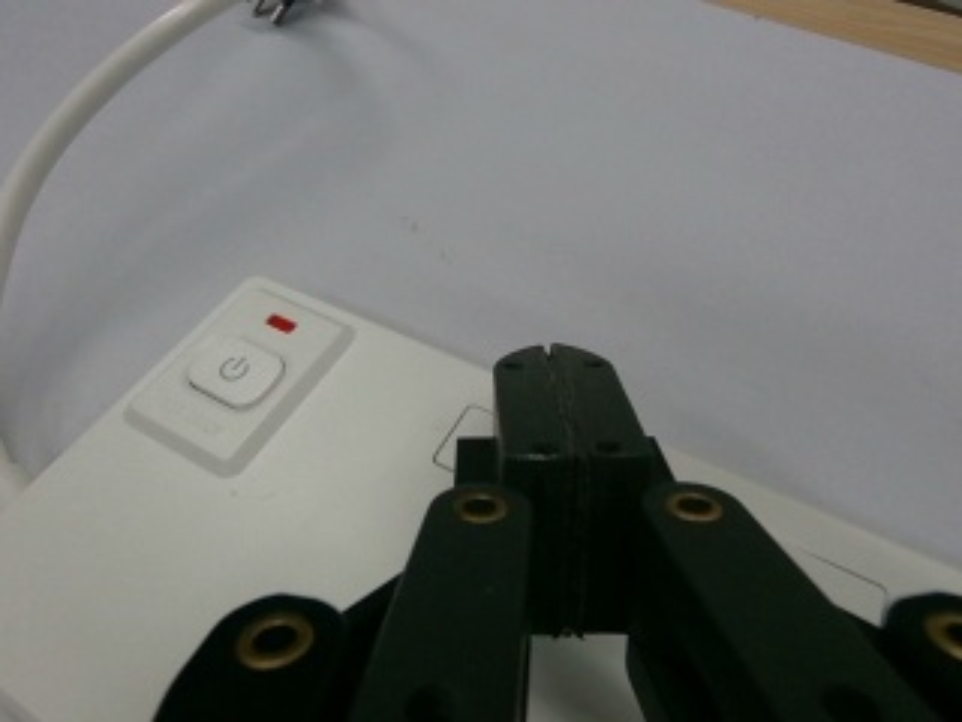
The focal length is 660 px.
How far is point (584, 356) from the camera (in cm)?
10.3
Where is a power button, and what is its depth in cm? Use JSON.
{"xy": [232, 368], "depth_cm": 12.7}
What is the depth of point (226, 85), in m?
0.24
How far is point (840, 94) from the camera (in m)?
0.23
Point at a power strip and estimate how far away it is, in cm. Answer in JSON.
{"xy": [242, 488], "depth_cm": 11.2}
